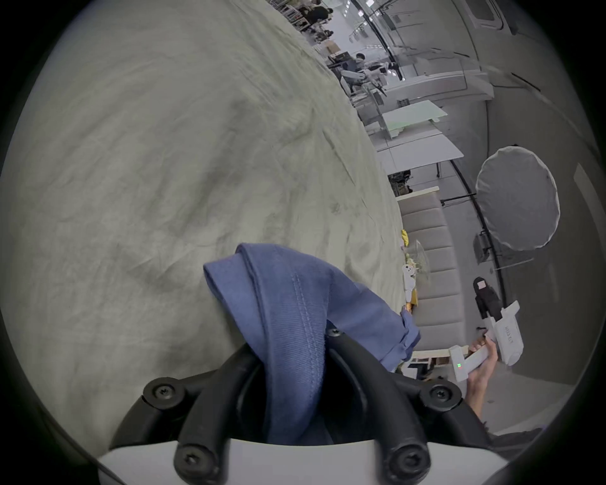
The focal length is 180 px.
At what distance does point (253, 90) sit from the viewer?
4.89 inches

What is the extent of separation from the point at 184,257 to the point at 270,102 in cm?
16.8

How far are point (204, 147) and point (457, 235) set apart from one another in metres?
8.35

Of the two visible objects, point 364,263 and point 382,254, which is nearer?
point 364,263

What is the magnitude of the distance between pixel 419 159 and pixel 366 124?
9.065 feet

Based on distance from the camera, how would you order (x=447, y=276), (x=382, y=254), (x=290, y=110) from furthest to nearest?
1. (x=447, y=276)
2. (x=382, y=254)
3. (x=290, y=110)

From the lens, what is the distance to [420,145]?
2539 millimetres

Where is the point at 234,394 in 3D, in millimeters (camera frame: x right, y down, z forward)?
(-24, 53, 45)

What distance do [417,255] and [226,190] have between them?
1024mm

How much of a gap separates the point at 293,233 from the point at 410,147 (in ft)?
12.06

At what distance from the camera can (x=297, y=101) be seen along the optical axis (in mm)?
198

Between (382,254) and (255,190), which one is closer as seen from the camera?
(255,190)

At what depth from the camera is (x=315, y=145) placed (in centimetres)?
21.2

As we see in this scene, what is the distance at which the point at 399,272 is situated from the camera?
2.244 ft

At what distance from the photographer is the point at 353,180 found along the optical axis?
321 mm

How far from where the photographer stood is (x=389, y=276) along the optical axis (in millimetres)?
463

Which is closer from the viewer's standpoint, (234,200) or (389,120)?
(234,200)

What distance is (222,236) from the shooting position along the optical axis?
90mm

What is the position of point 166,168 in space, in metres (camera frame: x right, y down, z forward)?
(-0.066, -0.036, 0.065)

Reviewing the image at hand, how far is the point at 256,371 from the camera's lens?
6.1cm

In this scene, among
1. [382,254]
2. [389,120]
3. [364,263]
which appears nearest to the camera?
[364,263]

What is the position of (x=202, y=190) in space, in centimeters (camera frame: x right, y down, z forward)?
(-5.3, -2.8, 8.2)

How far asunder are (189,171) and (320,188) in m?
0.15
